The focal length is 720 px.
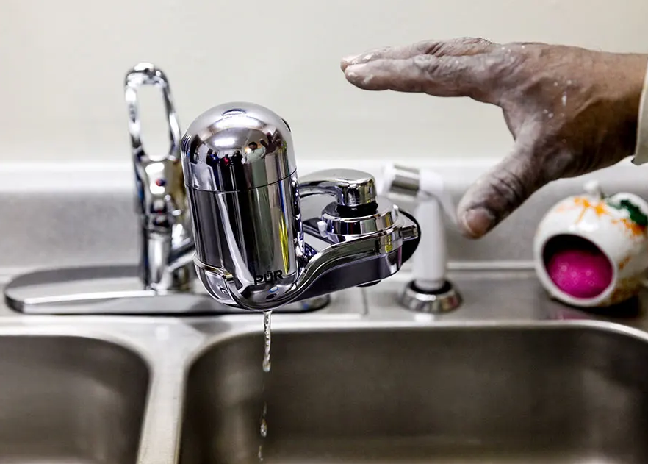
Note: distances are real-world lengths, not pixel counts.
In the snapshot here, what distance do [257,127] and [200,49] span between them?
35cm

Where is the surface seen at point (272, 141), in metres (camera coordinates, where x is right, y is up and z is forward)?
(-0.03, 0.06, 0.46)

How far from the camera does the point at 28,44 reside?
0.77 m

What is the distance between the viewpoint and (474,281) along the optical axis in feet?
2.63

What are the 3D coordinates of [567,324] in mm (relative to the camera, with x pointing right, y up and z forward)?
(241, -91, 709)

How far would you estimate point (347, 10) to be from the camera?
76 centimetres

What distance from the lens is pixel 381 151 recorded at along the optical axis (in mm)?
821

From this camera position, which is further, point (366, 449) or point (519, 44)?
point (366, 449)

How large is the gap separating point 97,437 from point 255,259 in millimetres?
357

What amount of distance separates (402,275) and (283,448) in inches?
9.1

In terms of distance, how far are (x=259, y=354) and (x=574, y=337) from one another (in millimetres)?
311

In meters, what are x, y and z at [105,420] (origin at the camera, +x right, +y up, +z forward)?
(-0.22, -0.19, 0.72)

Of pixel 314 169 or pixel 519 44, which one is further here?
pixel 314 169

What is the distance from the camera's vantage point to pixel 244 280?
19.3 inches

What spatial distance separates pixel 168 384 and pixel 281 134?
28cm

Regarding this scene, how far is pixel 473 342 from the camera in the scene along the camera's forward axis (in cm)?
72

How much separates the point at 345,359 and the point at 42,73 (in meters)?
0.44

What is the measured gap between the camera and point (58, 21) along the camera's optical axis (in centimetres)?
76

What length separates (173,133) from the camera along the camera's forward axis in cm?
68

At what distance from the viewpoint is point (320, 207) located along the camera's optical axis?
542 mm
